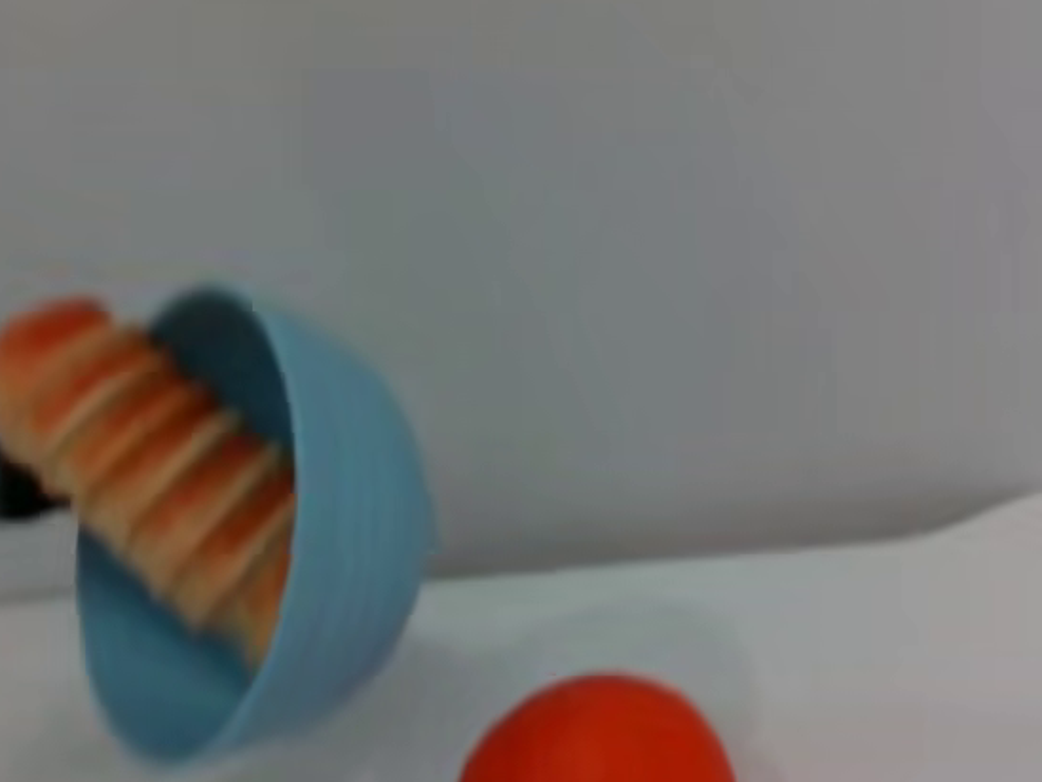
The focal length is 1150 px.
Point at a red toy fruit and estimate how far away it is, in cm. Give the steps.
Position in the image: (606, 767)
Edge pixels: (465, 766), (729, 766)
Apparent size = 729 - 465 = 264 px
Physical size ≈ 7.8 cm
Depth = focal length × physical size / apparent size = 1150 × 7.8 / 264 = 34.0 cm
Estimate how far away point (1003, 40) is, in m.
0.389
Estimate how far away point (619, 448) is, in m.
0.544
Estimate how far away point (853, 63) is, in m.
0.416
